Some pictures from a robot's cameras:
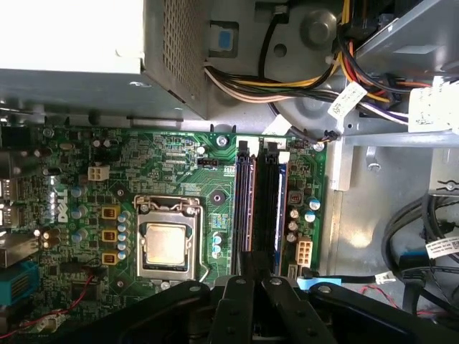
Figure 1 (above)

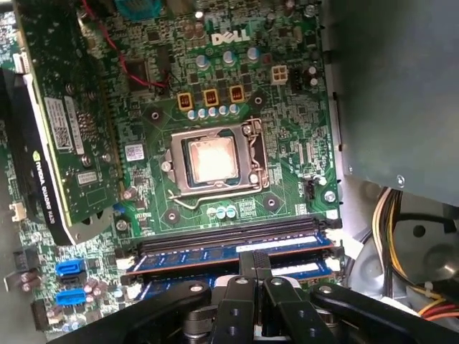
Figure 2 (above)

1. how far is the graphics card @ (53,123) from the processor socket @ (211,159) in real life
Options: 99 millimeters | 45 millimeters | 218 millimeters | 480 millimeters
99 millimeters
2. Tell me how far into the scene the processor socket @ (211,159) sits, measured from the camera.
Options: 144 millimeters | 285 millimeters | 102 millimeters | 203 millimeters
203 millimeters
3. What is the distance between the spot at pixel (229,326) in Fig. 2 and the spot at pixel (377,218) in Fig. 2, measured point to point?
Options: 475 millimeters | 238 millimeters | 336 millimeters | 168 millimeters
168 millimeters
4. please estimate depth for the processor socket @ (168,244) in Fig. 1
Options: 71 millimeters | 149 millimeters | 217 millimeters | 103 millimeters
217 millimeters
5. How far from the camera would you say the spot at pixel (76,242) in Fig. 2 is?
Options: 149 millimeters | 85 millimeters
149 millimeters
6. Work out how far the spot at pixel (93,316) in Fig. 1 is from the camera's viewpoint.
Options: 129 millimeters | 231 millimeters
231 millimeters
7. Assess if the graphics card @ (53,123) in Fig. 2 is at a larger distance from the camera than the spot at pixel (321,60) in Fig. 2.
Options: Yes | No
No
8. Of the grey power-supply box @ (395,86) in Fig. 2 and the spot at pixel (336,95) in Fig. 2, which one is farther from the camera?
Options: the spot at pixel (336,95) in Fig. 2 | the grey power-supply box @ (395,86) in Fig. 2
the spot at pixel (336,95) in Fig. 2
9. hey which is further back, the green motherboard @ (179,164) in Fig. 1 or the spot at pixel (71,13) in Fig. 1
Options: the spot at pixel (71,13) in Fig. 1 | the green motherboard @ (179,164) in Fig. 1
the green motherboard @ (179,164) in Fig. 1
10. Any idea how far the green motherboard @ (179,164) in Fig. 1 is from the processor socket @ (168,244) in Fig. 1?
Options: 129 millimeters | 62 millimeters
62 millimeters
